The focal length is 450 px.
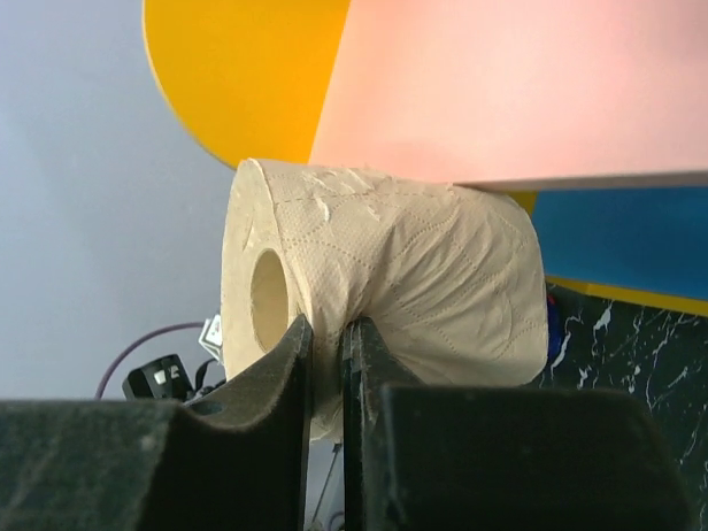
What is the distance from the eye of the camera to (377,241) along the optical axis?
0.462 ft

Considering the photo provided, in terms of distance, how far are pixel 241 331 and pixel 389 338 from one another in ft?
0.264

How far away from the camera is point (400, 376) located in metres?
0.090

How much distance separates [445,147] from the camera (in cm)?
20.9

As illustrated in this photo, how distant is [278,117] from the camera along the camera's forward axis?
0.333 m

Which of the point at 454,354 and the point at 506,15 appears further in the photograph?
the point at 506,15

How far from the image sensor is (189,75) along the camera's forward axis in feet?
0.987

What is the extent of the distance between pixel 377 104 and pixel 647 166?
17.6 cm

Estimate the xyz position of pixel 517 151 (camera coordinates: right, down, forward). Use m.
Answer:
(0.062, -0.043, 0.171)

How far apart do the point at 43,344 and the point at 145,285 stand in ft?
0.510

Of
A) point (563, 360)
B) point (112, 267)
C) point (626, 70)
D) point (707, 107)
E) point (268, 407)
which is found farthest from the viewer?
point (112, 267)

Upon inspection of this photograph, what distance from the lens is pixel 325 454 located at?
92.7 cm

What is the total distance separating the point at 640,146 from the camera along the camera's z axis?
13.1 cm

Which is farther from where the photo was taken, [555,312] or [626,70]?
[555,312]

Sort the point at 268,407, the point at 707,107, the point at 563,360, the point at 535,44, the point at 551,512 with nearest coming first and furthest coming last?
the point at 551,512
the point at 268,407
the point at 707,107
the point at 535,44
the point at 563,360

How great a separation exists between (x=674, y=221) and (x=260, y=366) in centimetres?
39.0

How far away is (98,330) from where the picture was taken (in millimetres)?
660

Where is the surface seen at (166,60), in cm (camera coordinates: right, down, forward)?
(-12.1, -13.2, 29.3)

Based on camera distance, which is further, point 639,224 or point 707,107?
point 639,224

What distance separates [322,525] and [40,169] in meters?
0.807

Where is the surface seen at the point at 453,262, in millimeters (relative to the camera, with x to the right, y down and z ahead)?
(34, -1, 155)

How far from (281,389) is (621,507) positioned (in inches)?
2.48

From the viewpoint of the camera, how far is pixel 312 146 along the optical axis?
13.70 inches
